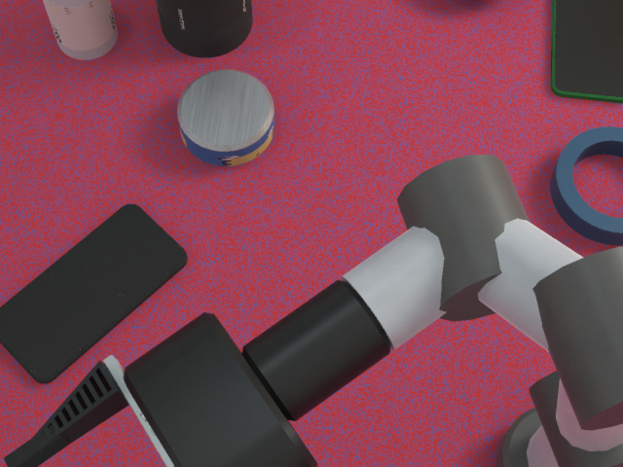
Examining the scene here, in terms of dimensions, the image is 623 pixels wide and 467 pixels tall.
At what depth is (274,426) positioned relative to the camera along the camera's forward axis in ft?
1.642

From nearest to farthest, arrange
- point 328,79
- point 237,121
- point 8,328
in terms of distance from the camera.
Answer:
point 8,328 < point 237,121 < point 328,79

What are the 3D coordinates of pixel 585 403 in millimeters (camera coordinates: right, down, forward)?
(126, 78, 471)

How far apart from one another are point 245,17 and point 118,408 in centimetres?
48.9

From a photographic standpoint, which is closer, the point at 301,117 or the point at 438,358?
the point at 438,358

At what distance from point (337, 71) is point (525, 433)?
1.243ft

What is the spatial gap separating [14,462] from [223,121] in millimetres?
421

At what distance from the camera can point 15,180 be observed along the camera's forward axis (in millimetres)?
900

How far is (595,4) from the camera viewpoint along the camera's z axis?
38.69 inches

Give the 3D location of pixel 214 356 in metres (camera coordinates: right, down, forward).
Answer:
(-0.050, 0.063, 0.522)

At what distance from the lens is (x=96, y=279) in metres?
0.851

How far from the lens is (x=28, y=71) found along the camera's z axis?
0.950 m

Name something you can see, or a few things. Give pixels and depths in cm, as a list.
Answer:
- can [226,118]: 89.0 cm

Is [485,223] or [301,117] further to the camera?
[301,117]

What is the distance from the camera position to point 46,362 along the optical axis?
81.9 centimetres

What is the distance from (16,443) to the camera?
79.9 centimetres

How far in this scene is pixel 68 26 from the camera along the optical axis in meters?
0.911

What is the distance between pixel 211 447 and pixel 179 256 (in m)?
0.375
